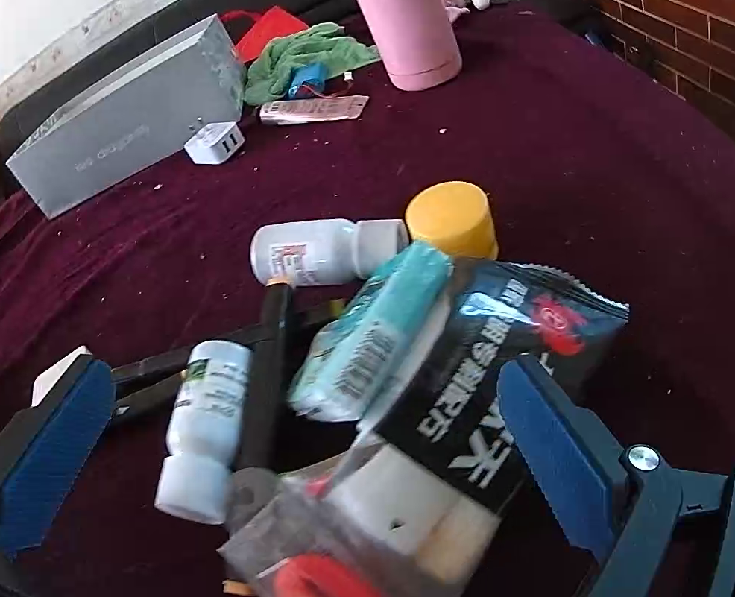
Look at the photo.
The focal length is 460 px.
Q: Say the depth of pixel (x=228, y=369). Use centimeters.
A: 18.5 cm
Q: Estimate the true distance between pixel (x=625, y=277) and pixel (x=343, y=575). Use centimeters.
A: 16.4 cm
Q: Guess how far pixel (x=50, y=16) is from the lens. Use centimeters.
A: 116.8 cm
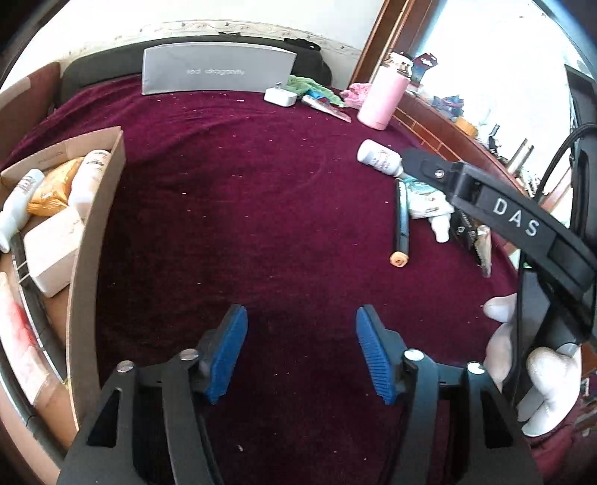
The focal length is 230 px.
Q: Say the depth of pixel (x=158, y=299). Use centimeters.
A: 11.3 cm
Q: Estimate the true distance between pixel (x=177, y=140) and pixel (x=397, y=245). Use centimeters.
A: 25.1 cm
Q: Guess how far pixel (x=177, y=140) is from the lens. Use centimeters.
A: 20.7 cm
